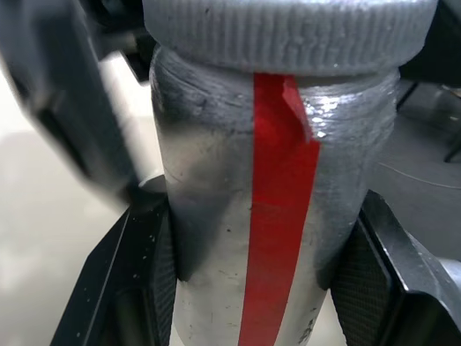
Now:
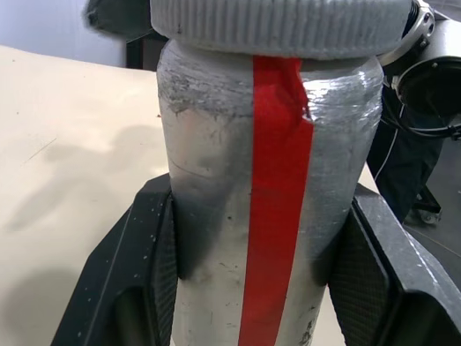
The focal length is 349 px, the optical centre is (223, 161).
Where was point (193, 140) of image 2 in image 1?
moved
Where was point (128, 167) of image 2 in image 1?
[27, 159]
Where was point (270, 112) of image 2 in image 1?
moved
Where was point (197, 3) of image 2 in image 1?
moved
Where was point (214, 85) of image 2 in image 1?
moved
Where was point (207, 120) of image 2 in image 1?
moved
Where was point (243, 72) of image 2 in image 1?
moved
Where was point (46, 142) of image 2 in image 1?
out of view
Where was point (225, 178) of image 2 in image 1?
moved
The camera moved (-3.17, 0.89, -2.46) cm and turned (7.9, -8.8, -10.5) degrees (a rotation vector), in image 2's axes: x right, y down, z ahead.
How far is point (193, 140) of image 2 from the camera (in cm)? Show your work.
In image 1: it moved, so can't triangulate
Depth by eye ~ 6.3 cm
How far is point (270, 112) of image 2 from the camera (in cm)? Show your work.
In image 1: it moved, so can't triangulate
Depth by eye ~ 5.7 cm
